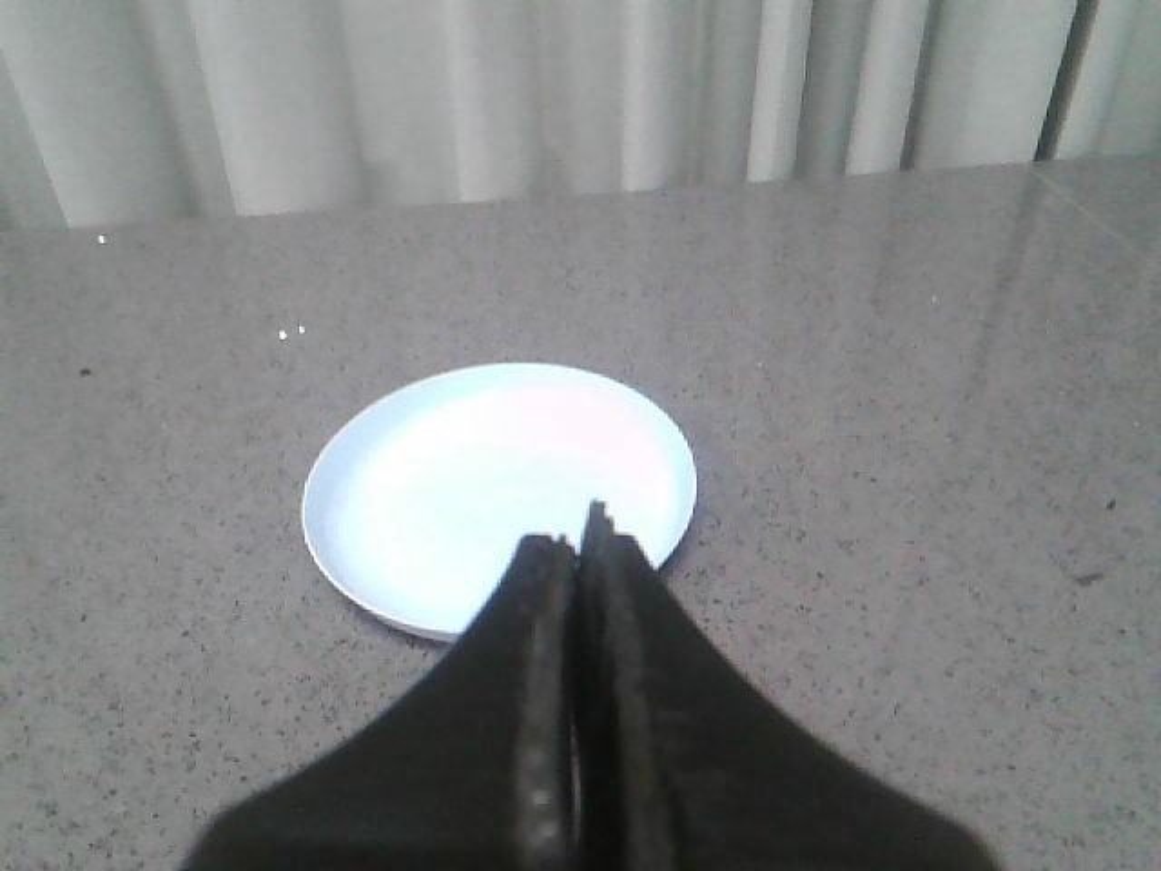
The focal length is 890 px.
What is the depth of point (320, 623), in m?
0.380
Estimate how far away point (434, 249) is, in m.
0.646
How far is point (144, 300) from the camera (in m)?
0.600
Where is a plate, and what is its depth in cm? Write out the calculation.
Pixel: (478, 458)
Opposite edges: (312, 554), (674, 424)
Apparent size = √((674 - 312)² + (554 - 424)²) = 385 px
Real size ≈ 18.2 cm
Depth = focal length × real size / apparent size = 890 × 18.2 / 385 = 42.1 cm
